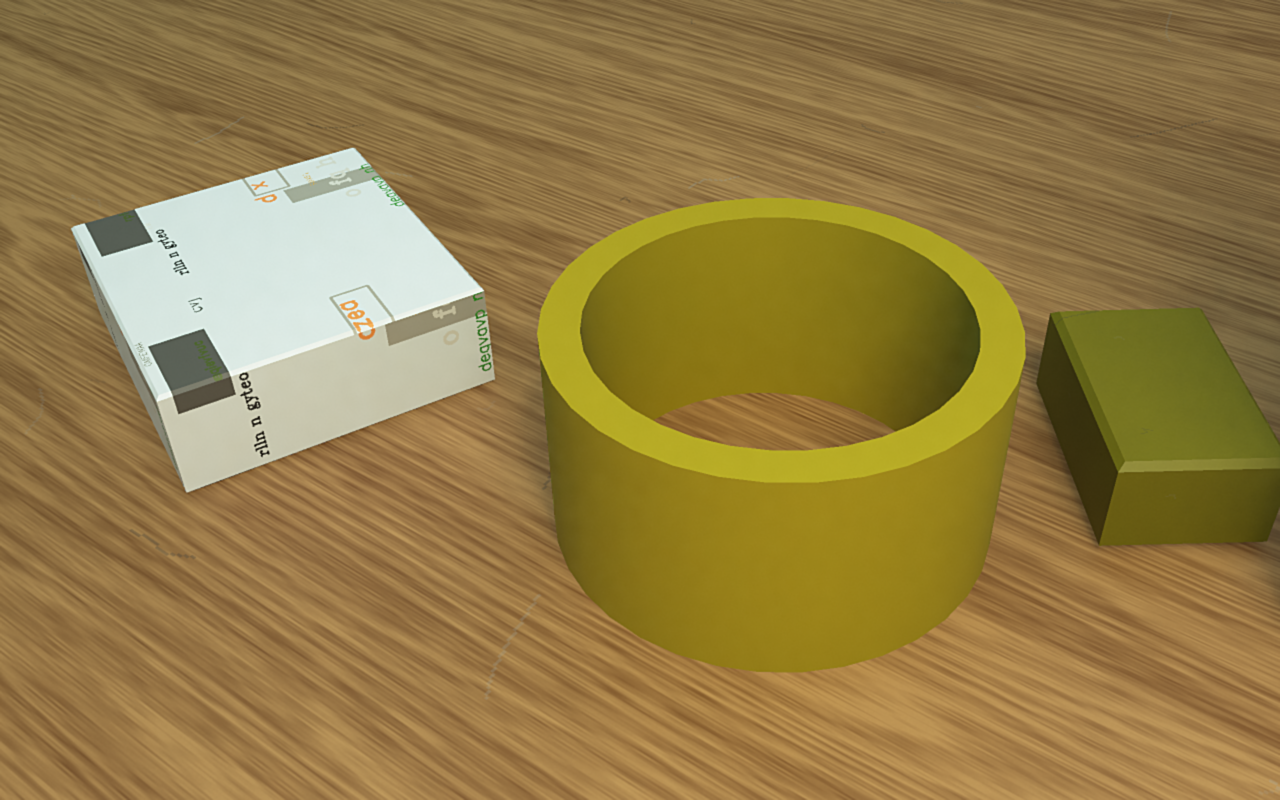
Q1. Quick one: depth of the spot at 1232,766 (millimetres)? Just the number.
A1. 231

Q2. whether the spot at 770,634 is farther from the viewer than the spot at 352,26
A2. No.

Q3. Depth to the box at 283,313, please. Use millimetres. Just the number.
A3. 298

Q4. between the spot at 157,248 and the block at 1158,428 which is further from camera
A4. spot at 157,248

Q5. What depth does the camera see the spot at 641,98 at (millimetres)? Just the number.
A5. 437

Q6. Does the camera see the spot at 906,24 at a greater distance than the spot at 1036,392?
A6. Yes.

